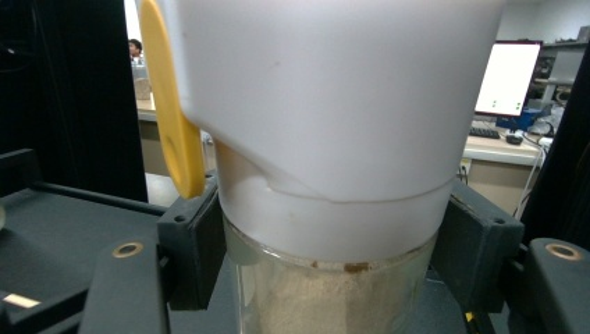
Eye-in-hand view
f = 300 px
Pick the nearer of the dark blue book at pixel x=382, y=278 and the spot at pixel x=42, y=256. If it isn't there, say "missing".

missing

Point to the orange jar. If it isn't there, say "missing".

missing

Which is at less depth: the spot at pixel x=503, y=159 or the white-lidded jar at pixel x=327, y=173? If it isn't there, say "missing".

the white-lidded jar at pixel x=327, y=173

